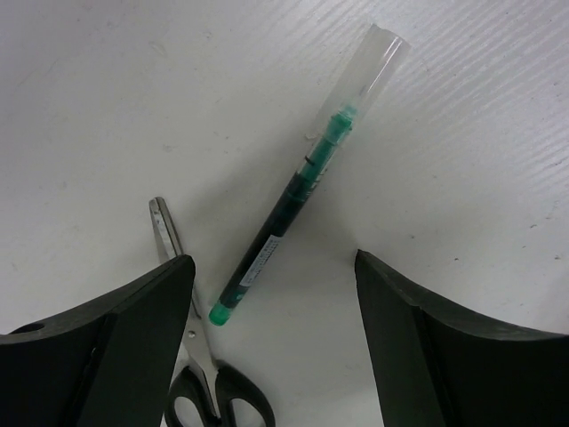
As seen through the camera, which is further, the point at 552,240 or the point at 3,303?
the point at 3,303

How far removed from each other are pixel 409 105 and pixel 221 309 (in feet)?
0.393

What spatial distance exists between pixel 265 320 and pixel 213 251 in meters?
0.043

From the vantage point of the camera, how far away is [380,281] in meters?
0.109

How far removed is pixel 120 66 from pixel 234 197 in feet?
0.223

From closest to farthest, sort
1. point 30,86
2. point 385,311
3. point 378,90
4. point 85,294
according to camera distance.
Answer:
point 385,311 → point 378,90 → point 30,86 → point 85,294

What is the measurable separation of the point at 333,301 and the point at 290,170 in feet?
0.210

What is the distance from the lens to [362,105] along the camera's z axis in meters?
0.128

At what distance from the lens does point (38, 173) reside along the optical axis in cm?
16.2

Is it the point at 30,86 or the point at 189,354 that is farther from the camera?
the point at 189,354

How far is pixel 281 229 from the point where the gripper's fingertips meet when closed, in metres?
0.014

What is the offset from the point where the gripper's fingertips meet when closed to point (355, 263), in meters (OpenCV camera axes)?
(0.035, 0.001, 0.001)

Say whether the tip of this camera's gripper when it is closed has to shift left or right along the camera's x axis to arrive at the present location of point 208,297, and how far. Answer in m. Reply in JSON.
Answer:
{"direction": "left", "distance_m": 0.033}

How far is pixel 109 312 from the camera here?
0.084 m

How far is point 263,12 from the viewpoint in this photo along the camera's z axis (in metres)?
0.122

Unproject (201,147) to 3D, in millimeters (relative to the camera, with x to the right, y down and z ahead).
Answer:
(-35, -28, 144)

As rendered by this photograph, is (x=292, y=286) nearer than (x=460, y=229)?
No

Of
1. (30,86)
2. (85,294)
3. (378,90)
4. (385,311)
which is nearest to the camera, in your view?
(385,311)

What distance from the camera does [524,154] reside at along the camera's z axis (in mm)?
125

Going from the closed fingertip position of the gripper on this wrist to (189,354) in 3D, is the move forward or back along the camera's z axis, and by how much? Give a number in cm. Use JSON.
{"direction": "forward", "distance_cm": 3.7}

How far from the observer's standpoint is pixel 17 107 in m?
0.151

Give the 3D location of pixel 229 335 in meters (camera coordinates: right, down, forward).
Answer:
(-0.029, 0.061, 0.180)

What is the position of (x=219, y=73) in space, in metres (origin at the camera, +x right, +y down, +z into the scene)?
(-0.025, -0.054, 0.132)

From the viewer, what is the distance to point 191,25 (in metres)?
0.127

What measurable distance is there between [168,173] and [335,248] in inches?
3.11

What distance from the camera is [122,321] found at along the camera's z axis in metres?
0.085

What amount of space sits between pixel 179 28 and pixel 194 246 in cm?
9.1
